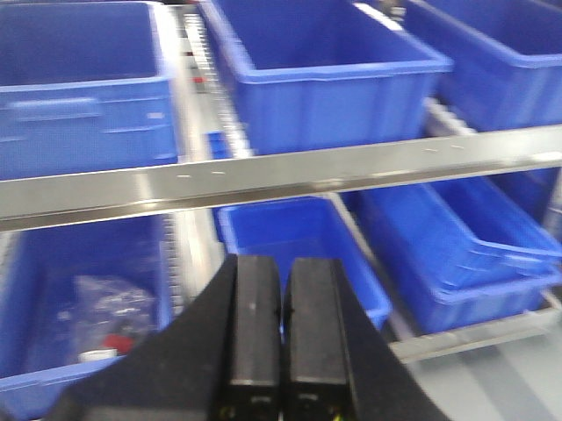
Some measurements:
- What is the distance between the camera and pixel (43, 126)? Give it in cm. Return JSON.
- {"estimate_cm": 62.2}
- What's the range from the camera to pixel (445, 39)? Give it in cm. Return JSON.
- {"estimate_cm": 95.2}
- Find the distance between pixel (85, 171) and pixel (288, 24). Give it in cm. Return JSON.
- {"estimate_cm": 66.0}
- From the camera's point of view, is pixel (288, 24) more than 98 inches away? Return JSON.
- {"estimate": false}
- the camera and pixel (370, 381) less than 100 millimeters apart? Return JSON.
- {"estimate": true}
